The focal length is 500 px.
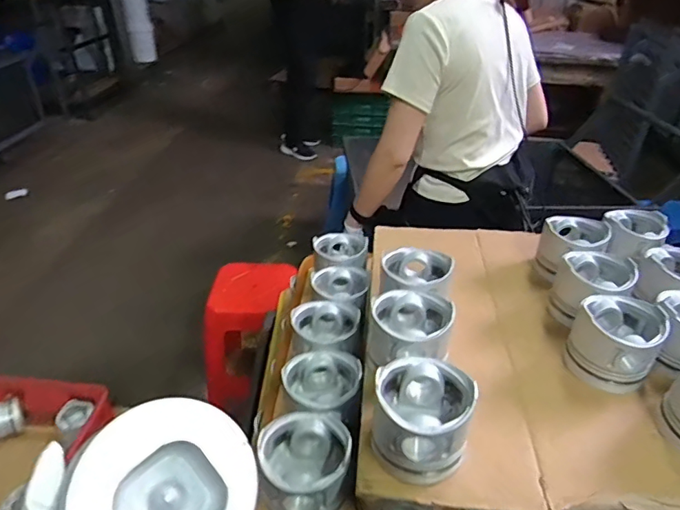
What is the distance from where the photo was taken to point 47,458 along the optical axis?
1.073ft

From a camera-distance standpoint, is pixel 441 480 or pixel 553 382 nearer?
pixel 441 480

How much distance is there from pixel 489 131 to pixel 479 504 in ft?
2.832

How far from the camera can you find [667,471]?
53.2 cm

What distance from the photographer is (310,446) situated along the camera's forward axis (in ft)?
2.006

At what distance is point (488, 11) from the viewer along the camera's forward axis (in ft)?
3.500

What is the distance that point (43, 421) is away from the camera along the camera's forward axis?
64.32 inches

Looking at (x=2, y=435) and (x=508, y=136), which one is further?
(x=2, y=435)

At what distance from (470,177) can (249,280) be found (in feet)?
2.744

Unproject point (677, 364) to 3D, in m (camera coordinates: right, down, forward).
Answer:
(0.440, 0.143, 0.629)

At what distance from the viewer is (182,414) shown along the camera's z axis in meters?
0.316

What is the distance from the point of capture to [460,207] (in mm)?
1200

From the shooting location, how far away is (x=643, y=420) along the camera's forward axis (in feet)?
1.910

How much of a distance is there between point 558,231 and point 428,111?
1.306 feet

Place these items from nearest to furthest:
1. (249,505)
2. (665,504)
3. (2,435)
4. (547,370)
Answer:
(249,505) < (665,504) < (547,370) < (2,435)

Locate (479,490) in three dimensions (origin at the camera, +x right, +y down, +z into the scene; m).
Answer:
(0.145, 0.242, 0.509)

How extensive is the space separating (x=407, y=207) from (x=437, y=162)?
0.481 feet

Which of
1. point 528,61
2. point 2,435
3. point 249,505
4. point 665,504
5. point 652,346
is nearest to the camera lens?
point 249,505

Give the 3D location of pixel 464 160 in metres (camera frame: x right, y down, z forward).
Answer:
(0.290, -0.219, 1.154)

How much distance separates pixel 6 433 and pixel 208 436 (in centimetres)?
154.9

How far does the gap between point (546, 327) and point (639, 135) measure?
2177 millimetres

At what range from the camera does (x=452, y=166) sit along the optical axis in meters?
1.172
